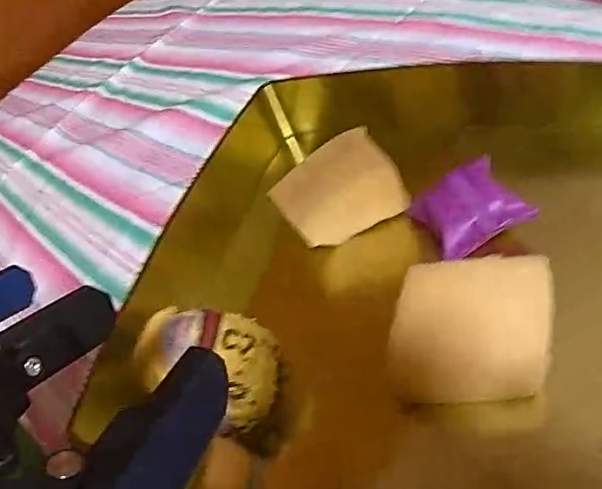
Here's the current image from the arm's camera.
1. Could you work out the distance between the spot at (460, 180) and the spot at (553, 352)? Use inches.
4.2 inches.
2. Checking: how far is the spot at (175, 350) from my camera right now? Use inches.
9.1 inches.
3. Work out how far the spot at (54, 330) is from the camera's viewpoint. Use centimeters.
14.7 centimeters.
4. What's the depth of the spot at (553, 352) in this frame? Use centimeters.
22.6 centimeters.
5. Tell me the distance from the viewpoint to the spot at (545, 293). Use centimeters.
20.3 centimeters.
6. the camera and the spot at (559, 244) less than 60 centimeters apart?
Yes.
